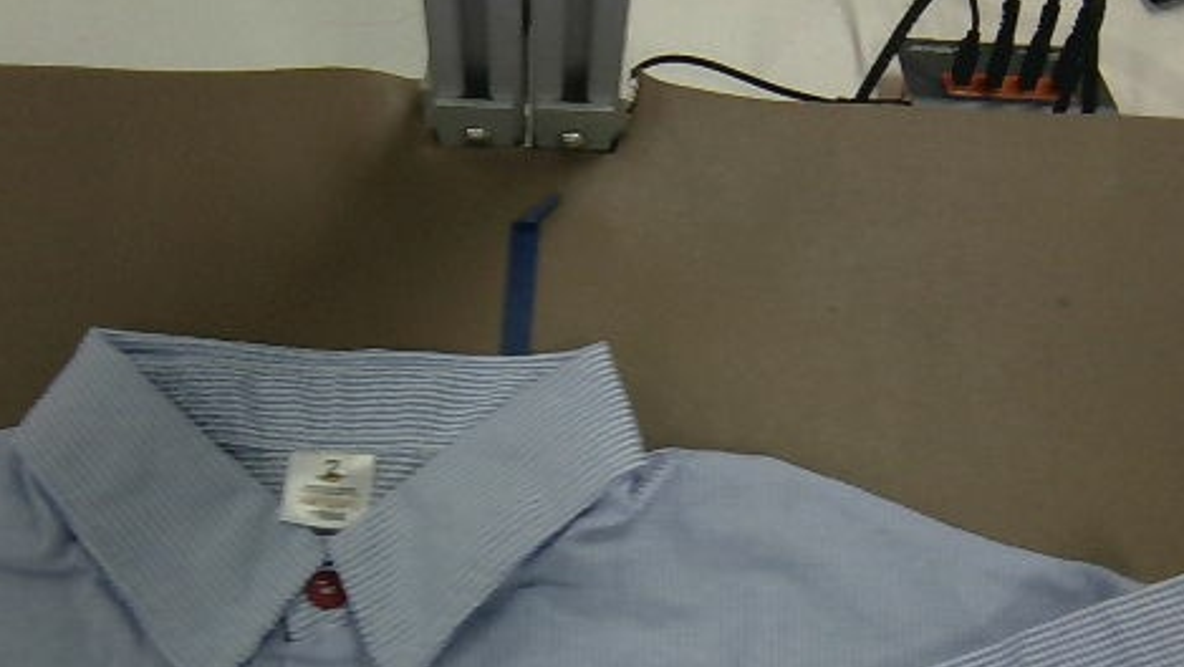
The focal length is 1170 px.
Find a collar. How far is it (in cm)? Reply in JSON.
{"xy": [130, 430], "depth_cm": 35.3}
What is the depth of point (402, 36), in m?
0.56
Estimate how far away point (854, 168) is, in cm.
41.1
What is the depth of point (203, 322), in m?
0.38
